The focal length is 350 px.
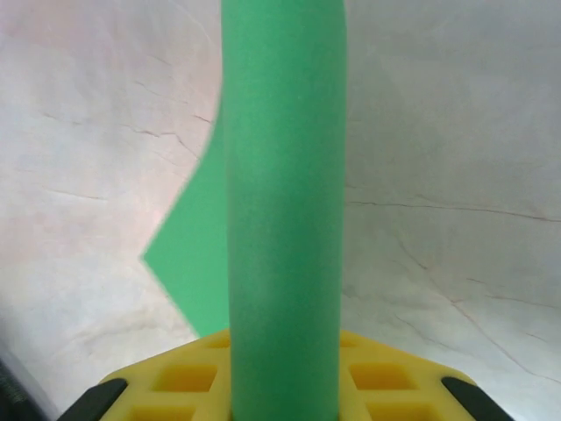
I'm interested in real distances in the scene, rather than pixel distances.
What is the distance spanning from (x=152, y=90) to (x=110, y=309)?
0.140m

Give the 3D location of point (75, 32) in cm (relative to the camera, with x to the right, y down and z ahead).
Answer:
(-13.3, -11.9, 22.6)

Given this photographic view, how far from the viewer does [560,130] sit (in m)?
0.105

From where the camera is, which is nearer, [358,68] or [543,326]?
[543,326]

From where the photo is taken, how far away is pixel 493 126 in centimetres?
11.3

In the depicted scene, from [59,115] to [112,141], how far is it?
64mm

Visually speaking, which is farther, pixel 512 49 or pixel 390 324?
pixel 390 324

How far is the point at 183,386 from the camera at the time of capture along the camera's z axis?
2.82 inches

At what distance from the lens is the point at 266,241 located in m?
0.048

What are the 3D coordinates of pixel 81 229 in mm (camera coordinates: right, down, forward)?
(-133, 12, 233)

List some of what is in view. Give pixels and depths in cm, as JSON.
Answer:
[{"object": "sheet", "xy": [282, 194], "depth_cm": 4.7}]

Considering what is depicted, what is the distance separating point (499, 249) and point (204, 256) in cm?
12.9

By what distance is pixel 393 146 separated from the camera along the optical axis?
0.130 m

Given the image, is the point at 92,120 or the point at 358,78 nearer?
the point at 358,78

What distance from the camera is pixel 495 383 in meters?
0.117

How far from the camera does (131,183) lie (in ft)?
0.674

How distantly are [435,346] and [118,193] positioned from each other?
7.41 inches

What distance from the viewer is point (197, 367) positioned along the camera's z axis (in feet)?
0.232
